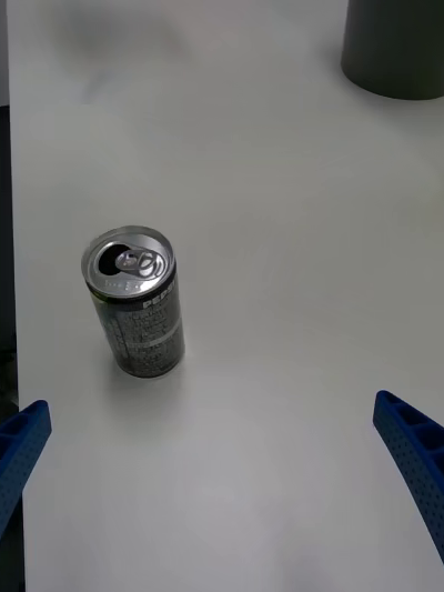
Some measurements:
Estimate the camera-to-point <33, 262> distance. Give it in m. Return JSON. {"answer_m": 0.358}
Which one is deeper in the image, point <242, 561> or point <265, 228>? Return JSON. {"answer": "point <265, 228>"}
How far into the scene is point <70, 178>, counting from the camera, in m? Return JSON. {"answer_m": 0.426}
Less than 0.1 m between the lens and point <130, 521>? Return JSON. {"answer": false}
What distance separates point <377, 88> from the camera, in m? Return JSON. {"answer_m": 0.534}
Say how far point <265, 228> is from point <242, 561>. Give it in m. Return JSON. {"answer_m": 0.262}
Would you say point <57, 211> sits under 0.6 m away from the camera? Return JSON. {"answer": true}
